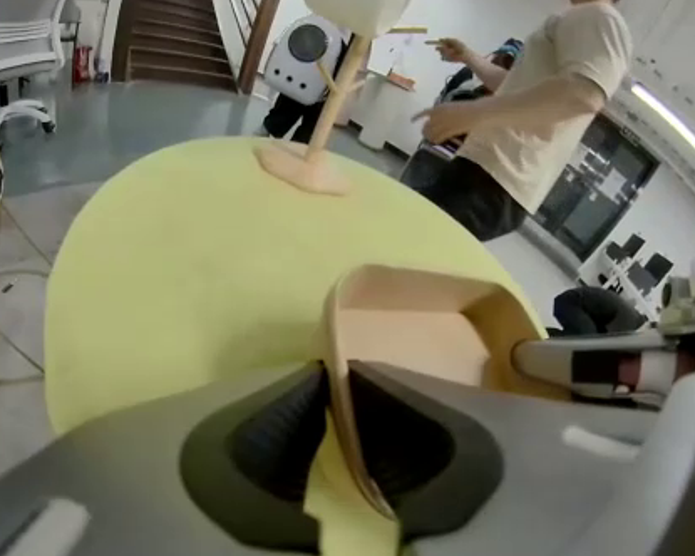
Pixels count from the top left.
Distance from camera to the point at (x=481, y=49) minus distance to the point at (x=436, y=159): what is it? Roughly 0.588 m farther from the camera.
Estimate the distance from the camera to the container at (x=424, y=335). Looks like 0.166 m.
At what distance from the camera does the point at (x=180, y=310) appear? Its depth is about 0.145 m.
